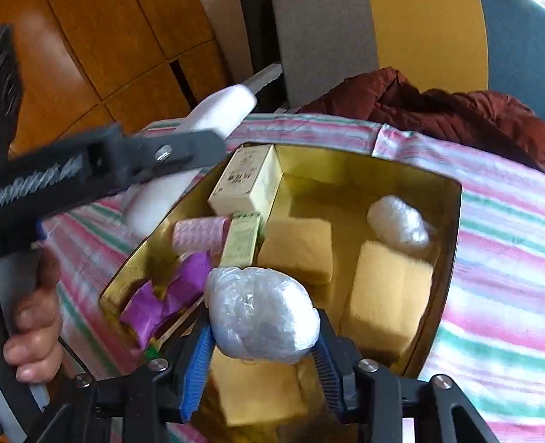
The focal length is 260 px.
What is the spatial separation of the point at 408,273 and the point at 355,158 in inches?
6.32

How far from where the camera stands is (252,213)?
10.71 inches

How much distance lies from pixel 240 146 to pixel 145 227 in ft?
0.81

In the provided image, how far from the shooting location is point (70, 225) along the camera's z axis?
1.628 feet

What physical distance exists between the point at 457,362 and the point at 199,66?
144.0 centimetres

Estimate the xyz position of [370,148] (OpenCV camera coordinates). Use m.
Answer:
(0.142, -0.108, 0.351)

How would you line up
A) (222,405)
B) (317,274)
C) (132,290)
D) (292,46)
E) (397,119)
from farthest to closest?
1. (292,46)
2. (397,119)
3. (132,290)
4. (317,274)
5. (222,405)

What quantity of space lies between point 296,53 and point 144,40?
665 millimetres

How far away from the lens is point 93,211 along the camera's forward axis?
19.45 inches

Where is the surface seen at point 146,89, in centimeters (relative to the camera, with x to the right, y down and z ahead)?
(-53.4, -58.8, 93.8)

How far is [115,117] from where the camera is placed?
855mm

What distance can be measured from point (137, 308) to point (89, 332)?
0.12m

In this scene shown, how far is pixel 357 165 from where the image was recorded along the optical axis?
271 millimetres

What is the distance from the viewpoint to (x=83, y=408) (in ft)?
0.14

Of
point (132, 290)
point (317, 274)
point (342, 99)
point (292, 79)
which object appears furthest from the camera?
point (292, 79)

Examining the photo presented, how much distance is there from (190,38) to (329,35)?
28.73 inches

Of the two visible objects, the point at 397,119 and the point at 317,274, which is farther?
the point at 397,119

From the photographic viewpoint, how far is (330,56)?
785mm

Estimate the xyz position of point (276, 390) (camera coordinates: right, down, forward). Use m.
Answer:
(0.003, 0.108, 0.143)

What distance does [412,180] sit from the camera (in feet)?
0.77

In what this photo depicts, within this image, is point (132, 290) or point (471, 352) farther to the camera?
point (132, 290)

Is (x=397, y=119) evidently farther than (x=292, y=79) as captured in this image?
No

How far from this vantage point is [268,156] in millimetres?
308
